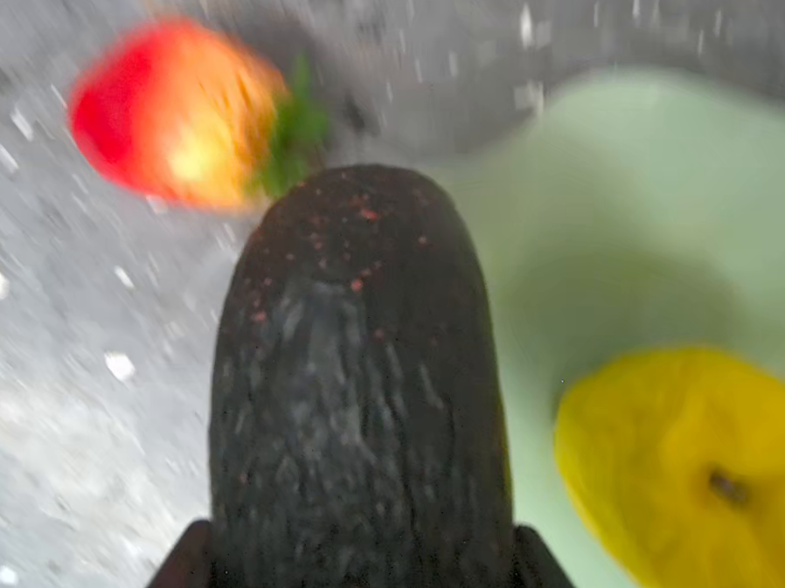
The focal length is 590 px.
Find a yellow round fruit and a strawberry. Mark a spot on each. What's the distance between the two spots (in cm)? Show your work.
Yellow round fruit: pixel (698, 453), depth ≈ 14.3 cm
Strawberry: pixel (197, 126), depth ≈ 15.5 cm
Difference in the image plane ≈ 14.7 cm
Depth difference = 15.5 - 14.3 = 1.2 cm
Total distance = √(difference in the image plane² + depth difference²) = √(14.7² + 1.2²) = 14.7 cm
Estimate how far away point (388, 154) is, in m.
0.202
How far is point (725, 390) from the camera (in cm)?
14.5
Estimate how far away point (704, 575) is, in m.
0.141
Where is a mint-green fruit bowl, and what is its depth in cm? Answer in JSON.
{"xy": [680, 213], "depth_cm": 17.0}
